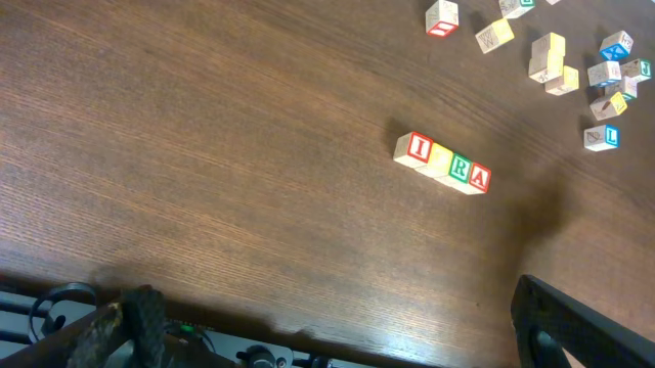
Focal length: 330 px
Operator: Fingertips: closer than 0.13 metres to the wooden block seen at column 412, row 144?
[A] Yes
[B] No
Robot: [B] No
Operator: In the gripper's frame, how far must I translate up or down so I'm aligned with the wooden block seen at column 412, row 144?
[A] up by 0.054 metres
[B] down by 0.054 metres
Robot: [B] down by 0.054 metres
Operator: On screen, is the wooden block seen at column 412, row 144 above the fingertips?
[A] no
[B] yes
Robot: [B] yes
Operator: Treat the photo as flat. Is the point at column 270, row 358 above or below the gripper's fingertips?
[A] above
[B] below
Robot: [B] below
